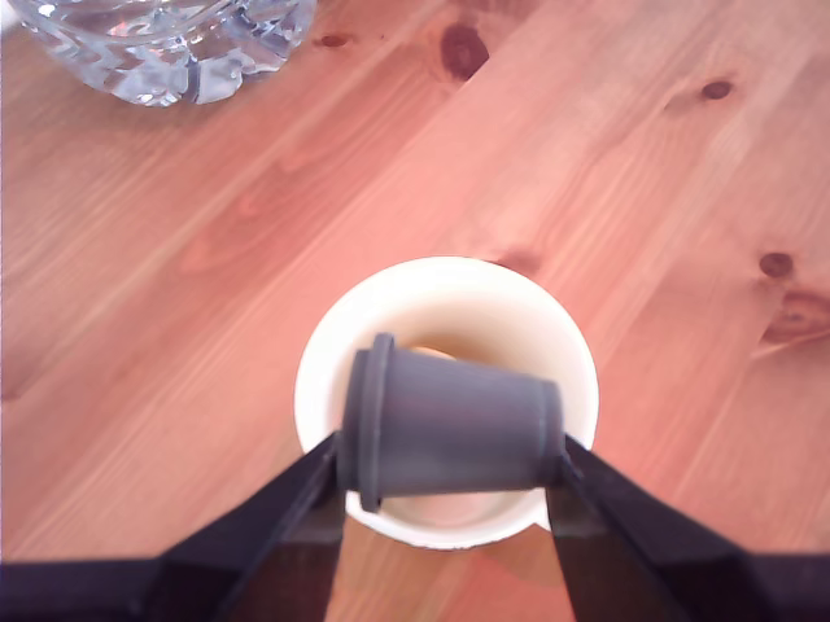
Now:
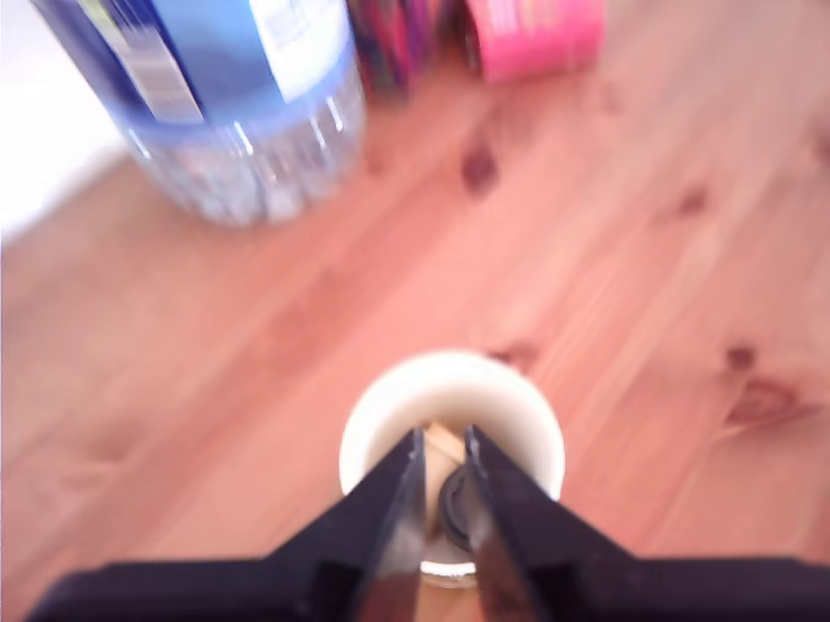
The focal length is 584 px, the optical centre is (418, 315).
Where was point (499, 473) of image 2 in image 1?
on the gripper
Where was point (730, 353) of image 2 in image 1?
[765, 260]
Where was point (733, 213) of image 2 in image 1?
[762, 98]
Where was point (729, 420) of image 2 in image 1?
[766, 337]
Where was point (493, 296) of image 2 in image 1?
[483, 194]
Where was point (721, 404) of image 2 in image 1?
[756, 320]
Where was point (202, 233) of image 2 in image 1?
[114, 117]
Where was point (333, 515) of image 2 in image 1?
on the gripper
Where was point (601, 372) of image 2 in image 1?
[614, 284]
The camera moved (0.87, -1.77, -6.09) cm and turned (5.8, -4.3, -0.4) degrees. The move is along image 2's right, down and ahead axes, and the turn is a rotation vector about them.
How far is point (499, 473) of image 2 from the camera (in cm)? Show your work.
Match in image 1: it moves with the camera, so can't triangulate
Estimated depth: about 10.2 cm
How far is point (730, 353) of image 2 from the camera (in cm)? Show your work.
Match in image 1: (765, 260)
Lens distortion: small
Without the rotation = (765, 260) rotated by (-5.8, 4.3, 0.4) degrees = (826, 321)
Disparity in x = 826 - 730 = 96 px
Pixels from centre = 826 - 418 = 408 px
Depth = (focal length * move right - pixels from centre * move ahead) / disparity = (584 * 0.87 - 408 * (-6.09)) / 96 = (508.08 - (-2484.72)) / 96 = 2992.8 / 96 = 31.2 cm
